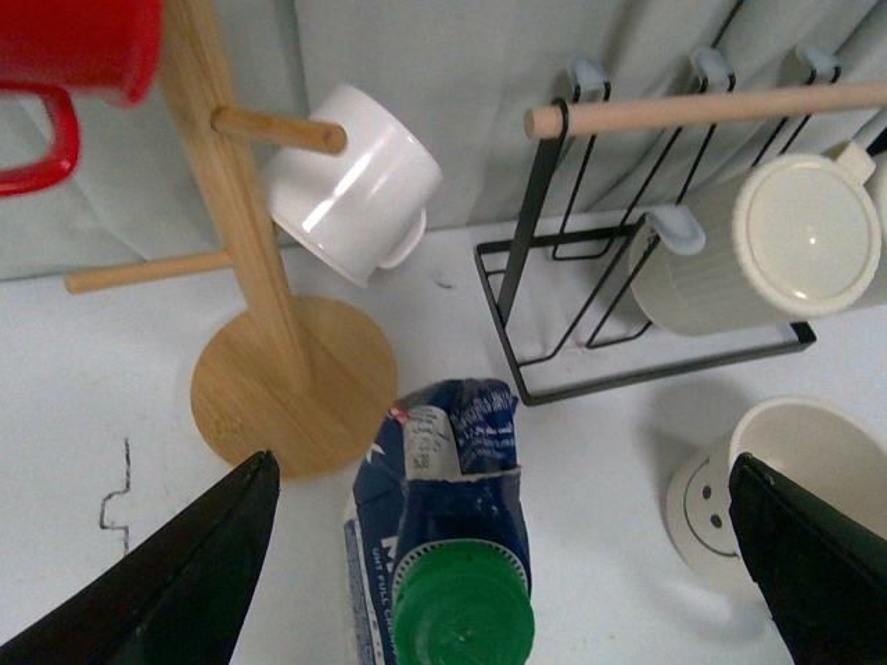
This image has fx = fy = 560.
Input: Sideways adjustment for the wooden mug tree at (283, 374)?
a) right 0.101 m
b) left 0.101 m
Output: b
Input: Sideways adjustment for the green cap at (466, 617)?
Output: left 0.004 m
Input: Sideways adjustment for the milk at (445, 534)?
Output: left 0.008 m
Input: Sideways adjustment for the cup at (818, 450)?
a) left 0.195 m
b) right 0.195 m
Output: b
Input: Camera frame question: should the TCP go up or down to point at the milk at (445, 534)?
a) down
b) up
Output: a
